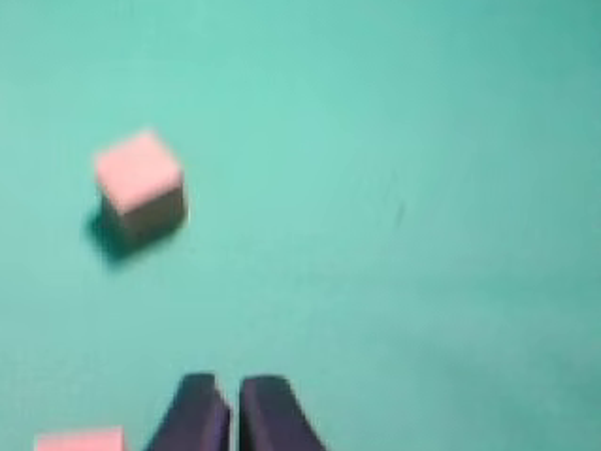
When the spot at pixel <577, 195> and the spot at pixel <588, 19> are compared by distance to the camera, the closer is the spot at pixel <577, 195>.
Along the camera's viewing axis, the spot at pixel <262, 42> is 476 millimeters out.
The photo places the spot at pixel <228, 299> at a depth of 386 millimeters.
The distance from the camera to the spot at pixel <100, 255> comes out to 398 millimeters.
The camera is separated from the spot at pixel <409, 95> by 452 millimeters.
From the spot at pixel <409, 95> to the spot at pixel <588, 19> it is 106 millimeters.
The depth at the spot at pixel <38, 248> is 399 millimeters.
